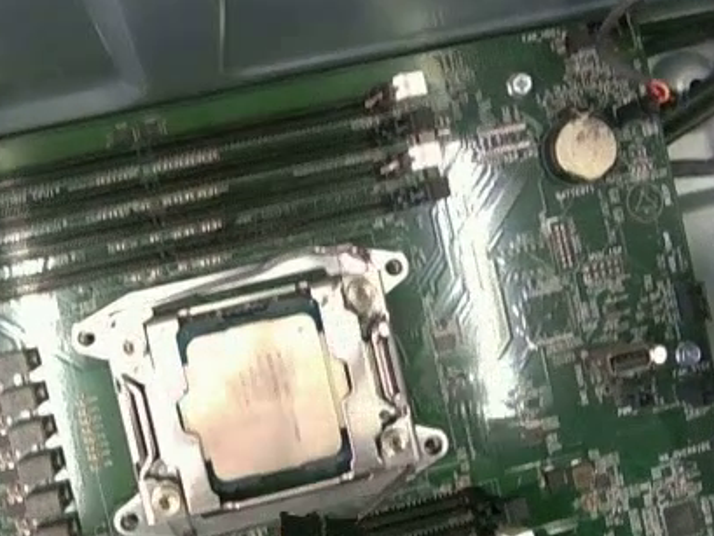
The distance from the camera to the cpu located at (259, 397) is 7.9 inches.
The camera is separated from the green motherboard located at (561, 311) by 9.0 inches.
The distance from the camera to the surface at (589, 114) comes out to 8.8 inches.
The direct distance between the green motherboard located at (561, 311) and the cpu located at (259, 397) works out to 3.9 inches.
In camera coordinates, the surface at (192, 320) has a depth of 7.9 inches.
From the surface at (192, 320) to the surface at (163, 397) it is 0.9 inches.
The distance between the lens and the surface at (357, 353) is 8.2 inches.
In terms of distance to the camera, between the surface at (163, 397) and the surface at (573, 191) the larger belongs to the surface at (573, 191).
